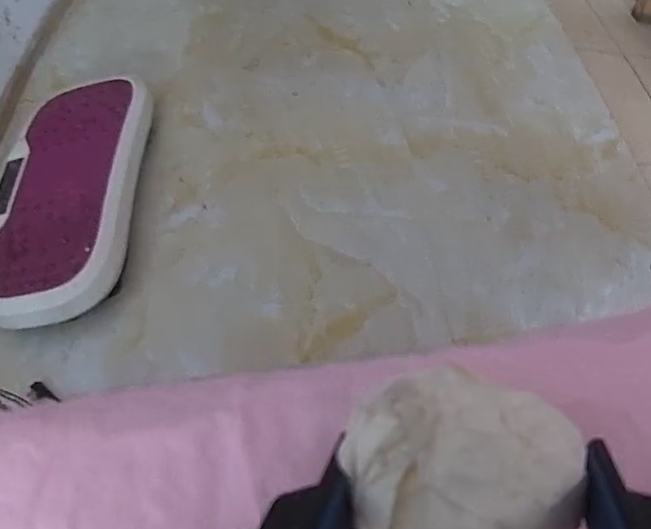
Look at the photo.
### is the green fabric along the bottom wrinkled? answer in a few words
the fabric is pink, not green

### How long would a straight line from the crumpled white paper ball located at (x=463, y=481) to the pink-covered table located at (x=38, y=515) be?
around 0.135 m

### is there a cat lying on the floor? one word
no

### Check whether the crumpled white paper ball located at (x=463, y=481) lies at a greater depth than the pink-covered table located at (x=38, y=515). Reply YES or NO.
NO

### Could you estimate how far the spot at (x=47, y=451) is from the camera?
around 0.145 m

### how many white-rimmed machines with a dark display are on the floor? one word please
one

### If I drew a straight line from the spot at (x=592, y=180) to the spot at (x=362, y=186), how long would it be?
around 0.563 m

